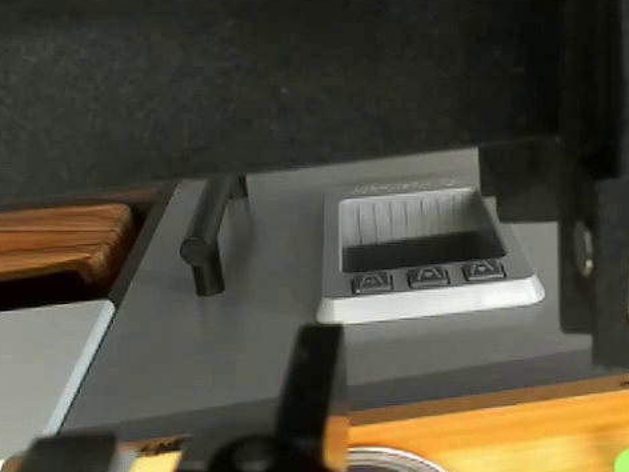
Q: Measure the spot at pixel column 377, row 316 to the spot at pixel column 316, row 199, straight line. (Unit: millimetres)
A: 212mm
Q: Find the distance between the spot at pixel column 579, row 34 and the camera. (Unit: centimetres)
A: 20.8cm
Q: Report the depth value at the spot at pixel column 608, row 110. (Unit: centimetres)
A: 19.7cm
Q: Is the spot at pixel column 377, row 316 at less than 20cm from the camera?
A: no
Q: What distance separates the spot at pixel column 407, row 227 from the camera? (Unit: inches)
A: 23.1in
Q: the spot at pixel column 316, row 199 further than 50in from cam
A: no
